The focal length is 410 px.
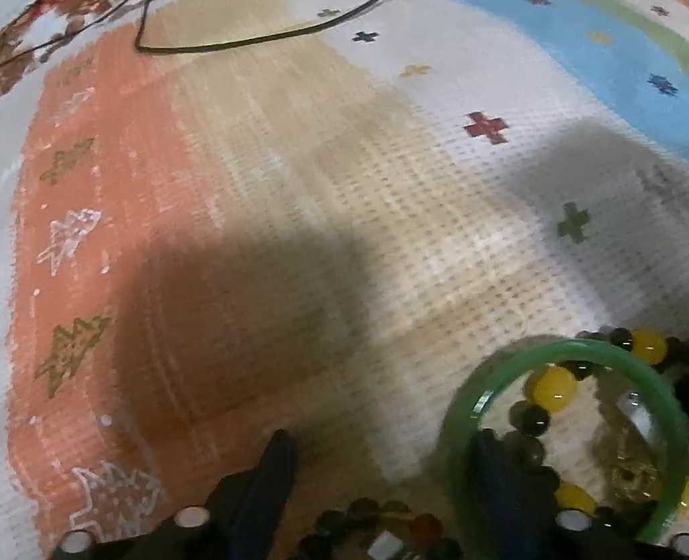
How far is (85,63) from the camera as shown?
272mm

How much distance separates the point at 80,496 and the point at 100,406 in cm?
3.4

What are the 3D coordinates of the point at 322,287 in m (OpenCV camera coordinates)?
(-0.007, 0.002, 0.135)

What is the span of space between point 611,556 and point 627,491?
0.180 feet

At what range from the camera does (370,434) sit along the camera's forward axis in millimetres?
111

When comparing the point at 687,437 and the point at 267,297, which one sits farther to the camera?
the point at 267,297

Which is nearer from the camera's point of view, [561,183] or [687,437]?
[687,437]

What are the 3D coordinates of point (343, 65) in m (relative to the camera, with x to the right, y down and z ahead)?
(-0.003, -0.115, 0.199)

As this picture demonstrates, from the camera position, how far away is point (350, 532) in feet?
0.322

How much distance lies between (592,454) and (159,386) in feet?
0.457

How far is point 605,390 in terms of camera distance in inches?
4.17

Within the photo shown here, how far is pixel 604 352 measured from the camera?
4.00 inches

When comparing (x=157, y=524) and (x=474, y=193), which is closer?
(x=157, y=524)

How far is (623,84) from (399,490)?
235 millimetres

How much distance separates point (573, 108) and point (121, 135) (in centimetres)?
23.4

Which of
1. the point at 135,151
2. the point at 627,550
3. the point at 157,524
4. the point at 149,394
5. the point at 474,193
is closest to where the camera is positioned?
the point at 627,550

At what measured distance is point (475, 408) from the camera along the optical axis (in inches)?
4.29

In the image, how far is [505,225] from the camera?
0.136m

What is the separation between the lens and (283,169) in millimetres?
164

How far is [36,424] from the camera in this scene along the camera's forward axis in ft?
0.394

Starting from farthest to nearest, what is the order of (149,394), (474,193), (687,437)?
1. (474,193)
2. (149,394)
3. (687,437)

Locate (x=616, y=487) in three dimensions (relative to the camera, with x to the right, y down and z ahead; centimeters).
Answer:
(8.1, 6.0, 9.1)

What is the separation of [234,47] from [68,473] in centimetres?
24.5
